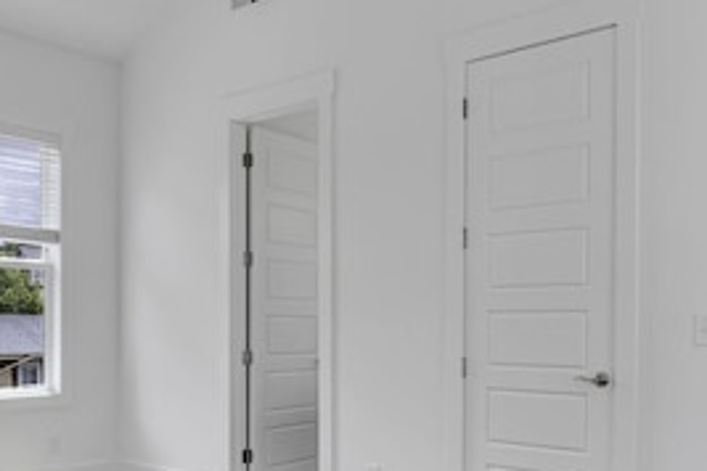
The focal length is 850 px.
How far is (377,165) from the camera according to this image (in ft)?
14.9

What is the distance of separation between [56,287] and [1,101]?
1.22 metres

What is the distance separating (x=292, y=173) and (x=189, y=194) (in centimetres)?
69

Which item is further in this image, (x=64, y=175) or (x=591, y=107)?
(x=64, y=175)

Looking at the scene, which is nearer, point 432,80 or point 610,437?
point 610,437

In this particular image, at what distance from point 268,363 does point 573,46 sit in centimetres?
273

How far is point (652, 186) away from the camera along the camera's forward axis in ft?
11.6

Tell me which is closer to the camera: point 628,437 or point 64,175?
point 628,437

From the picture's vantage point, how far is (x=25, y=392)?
553 cm

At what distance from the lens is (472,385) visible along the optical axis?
13.2ft

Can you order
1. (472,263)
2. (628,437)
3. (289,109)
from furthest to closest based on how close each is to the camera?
(289,109), (472,263), (628,437)

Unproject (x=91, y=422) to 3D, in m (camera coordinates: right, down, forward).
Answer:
(-1.83, 1.31, 5.82)

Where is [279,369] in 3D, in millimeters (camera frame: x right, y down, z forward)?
(-485, 884, 5499)

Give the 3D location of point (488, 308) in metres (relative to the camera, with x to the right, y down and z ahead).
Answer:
(0.64, 0.35, 4.01)

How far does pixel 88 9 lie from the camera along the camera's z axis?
571cm

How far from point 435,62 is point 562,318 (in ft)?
4.79

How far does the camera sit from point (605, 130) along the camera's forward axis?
3.70m

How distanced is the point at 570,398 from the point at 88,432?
140 inches

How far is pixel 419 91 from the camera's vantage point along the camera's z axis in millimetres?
4422

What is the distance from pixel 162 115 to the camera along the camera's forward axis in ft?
19.3

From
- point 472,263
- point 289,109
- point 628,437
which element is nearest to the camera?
point 628,437

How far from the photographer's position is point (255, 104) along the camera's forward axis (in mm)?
5242

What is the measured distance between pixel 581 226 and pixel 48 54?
3847 mm
